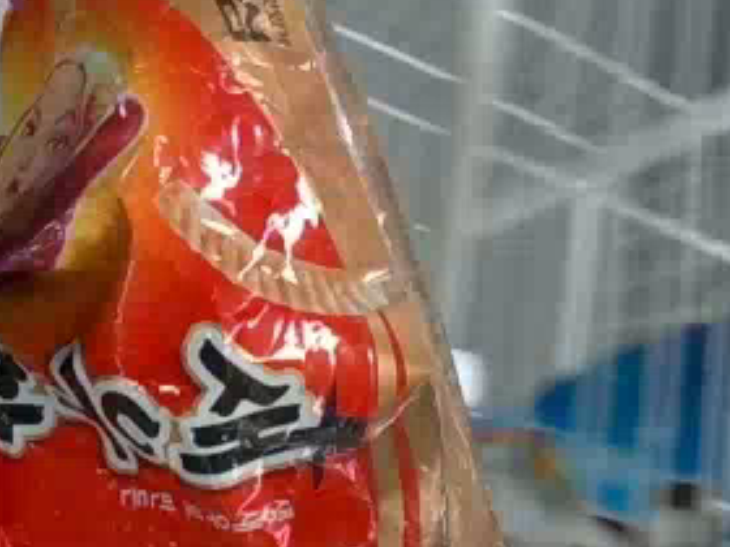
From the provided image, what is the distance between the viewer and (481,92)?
0.935 feet

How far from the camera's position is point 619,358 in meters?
0.467

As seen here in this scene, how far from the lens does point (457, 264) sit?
268mm

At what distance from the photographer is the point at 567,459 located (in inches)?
17.42

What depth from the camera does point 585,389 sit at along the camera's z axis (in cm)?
47.0

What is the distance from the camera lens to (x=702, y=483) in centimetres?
40.5
